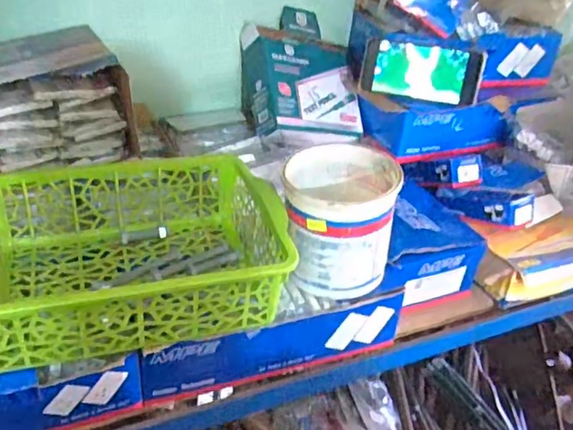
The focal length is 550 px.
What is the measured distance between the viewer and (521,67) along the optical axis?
2.965 feet

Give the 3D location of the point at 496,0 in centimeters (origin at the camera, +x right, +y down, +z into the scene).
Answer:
(33.3, -34.1, 89.4)

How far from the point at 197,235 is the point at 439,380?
2.618 feet

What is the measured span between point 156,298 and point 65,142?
324mm

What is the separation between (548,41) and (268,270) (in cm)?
66.8

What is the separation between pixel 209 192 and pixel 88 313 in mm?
245

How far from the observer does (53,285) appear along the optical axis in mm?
560

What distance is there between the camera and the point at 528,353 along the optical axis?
131.5cm

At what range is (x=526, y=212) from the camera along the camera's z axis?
74.3 centimetres

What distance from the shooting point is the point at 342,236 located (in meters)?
0.53

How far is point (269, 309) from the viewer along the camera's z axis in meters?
0.52

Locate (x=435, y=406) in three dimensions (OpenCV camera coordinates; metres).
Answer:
(0.320, 0.412, 1.204)

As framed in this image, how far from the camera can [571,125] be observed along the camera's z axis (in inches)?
34.80

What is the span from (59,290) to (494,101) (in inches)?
25.98

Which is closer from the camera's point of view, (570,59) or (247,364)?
(247,364)

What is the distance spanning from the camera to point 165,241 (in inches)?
24.75

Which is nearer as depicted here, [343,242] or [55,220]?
[343,242]

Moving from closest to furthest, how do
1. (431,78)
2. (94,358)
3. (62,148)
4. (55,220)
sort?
(94,358), (55,220), (62,148), (431,78)

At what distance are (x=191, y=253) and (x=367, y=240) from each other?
20.0 cm

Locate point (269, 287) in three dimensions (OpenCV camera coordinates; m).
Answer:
(-0.016, 0.066, 0.500)

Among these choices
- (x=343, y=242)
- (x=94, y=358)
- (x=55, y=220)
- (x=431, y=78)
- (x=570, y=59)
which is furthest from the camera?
(x=570, y=59)

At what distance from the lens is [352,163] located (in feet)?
2.04

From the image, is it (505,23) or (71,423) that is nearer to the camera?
(71,423)
